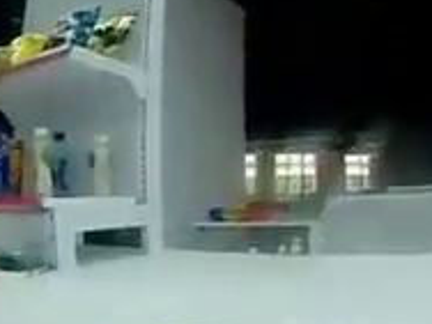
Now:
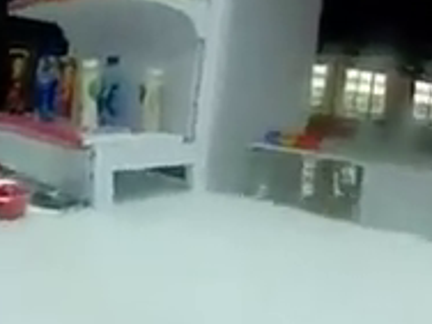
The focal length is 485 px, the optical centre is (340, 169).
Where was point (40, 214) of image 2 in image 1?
[6, 276]
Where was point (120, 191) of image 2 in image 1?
[81, 254]
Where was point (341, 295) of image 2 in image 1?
[314, 292]
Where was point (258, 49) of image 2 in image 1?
[191, 131]
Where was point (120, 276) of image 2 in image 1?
[98, 301]
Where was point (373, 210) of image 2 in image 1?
[328, 241]
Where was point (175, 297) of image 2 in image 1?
[156, 308]
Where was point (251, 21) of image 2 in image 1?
[181, 105]
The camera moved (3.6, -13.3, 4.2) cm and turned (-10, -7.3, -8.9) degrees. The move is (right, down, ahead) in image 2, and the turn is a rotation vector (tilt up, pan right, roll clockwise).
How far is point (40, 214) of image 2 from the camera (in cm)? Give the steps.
In image 1: (6, 276)
Lens distortion: too large to triangulate
Depth ≈ 86.7 cm
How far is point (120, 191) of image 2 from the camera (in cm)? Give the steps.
In image 1: (81, 254)
Lens distortion: too large to triangulate
Depth ≈ 118.2 cm
